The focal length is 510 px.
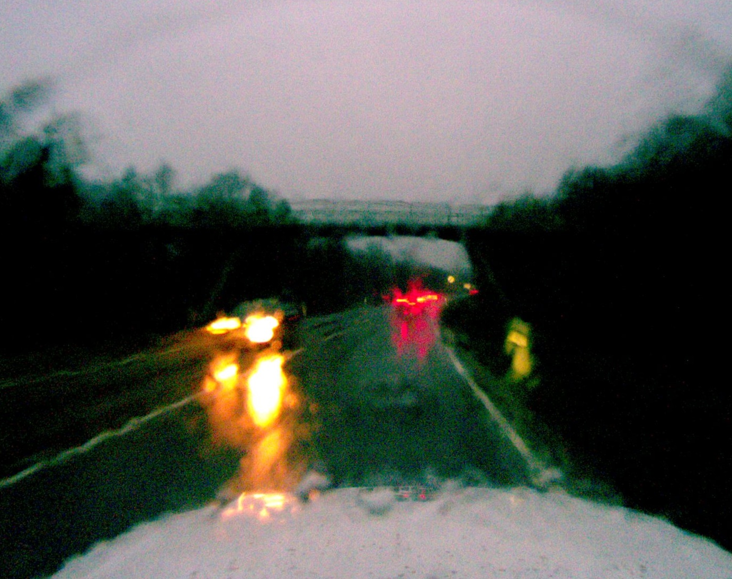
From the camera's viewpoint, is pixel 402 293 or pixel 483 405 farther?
pixel 402 293

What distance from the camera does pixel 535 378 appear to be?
889 centimetres

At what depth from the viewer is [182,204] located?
26.4 meters

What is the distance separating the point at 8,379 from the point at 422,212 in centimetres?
2347

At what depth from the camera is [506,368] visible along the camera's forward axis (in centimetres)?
885

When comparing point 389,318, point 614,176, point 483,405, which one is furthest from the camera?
point 389,318

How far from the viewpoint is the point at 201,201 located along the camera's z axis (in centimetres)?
2669

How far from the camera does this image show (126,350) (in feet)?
50.8

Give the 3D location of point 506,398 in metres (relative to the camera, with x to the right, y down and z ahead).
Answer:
(2.18, 1.66, 7.81)

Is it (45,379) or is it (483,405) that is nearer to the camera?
(483,405)

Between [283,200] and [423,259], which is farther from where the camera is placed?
[423,259]

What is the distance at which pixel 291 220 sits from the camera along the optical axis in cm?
2806

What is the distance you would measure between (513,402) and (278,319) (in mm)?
10802

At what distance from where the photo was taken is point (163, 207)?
28885mm

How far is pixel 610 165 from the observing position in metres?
15.7

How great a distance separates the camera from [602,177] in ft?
52.1

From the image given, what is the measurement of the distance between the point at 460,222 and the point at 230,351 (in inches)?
757

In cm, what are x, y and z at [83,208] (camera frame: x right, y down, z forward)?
(-1322, -379, 2493)

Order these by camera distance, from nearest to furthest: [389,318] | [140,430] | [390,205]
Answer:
1. [140,430]
2. [390,205]
3. [389,318]

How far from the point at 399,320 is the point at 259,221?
38.6ft

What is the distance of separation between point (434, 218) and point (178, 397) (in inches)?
985

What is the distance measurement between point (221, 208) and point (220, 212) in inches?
7.8

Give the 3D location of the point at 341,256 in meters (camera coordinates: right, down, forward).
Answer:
(-3.56, -4.85, 76.70)
